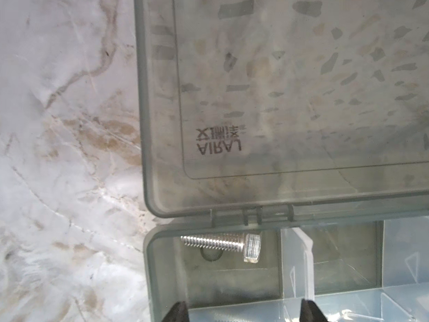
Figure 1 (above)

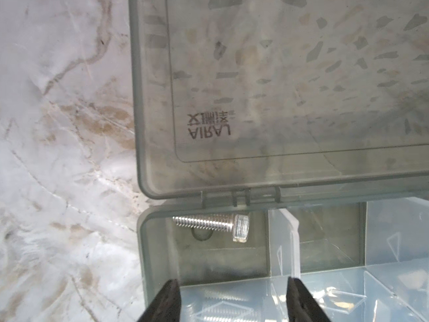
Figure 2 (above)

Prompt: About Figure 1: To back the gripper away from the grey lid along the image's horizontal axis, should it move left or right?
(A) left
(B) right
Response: A

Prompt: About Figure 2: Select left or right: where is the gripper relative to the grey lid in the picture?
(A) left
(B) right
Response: A

